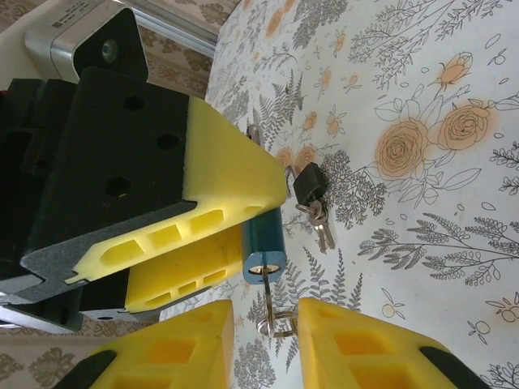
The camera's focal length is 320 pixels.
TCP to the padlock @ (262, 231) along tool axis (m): 0.014
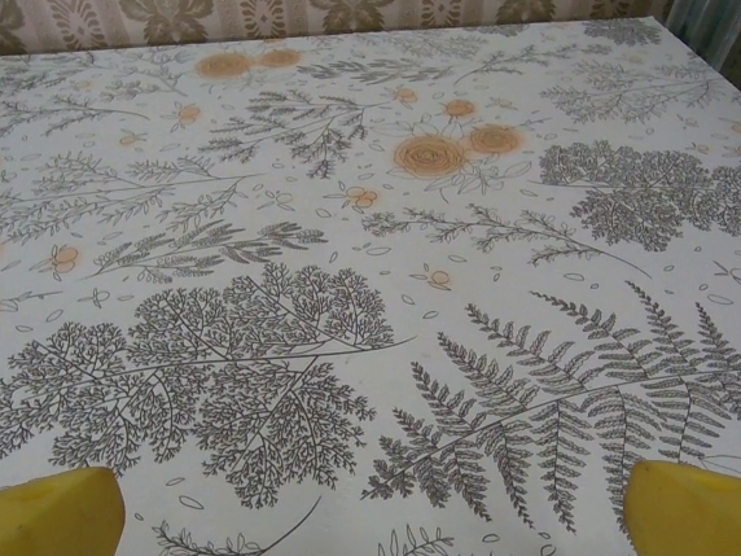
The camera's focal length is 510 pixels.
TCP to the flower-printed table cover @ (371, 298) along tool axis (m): 0.127
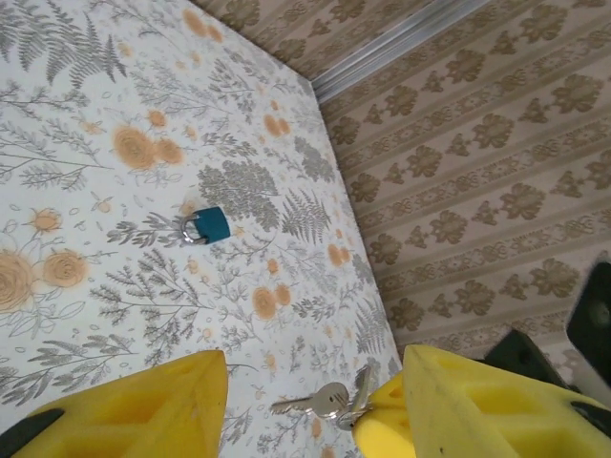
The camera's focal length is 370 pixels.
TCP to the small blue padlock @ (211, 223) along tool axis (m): 0.291
